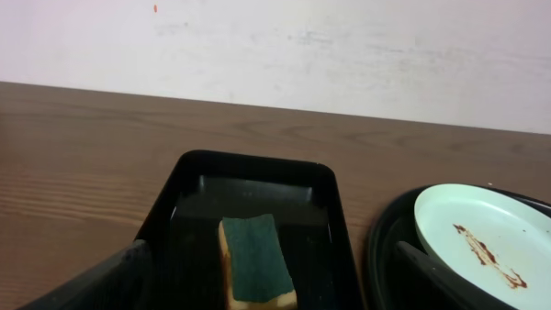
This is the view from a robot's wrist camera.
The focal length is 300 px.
> The point at 87,160 and the sponge at pixel 256,256: distance? (in millimetres) Number only.
284
> What's the spatial distance between the aqua plate at pixel 493,248 and the point at 225,154? (in millimetres) Number only.
321
> the aqua plate at pixel 493,248 or the sponge at pixel 256,256 nearer to camera
sponge
> How far is the point at 104,124 beyond the point at 87,160 as seen from the camera? (in millimetres) Number only.
85
> depth from camera for the point at 417,267
(in millimetres) Number only.
78
> Assess if the point at 356,100 is at a larger distance from the camera than the point at 154,173.
Yep
> what is the distance from camera to the point at 117,54 minus the distance to the point at 225,154
(in millimetres) Number only.
183
> how far between the point at 356,100 and the point at 154,173
(in millimetres) Number only.
406
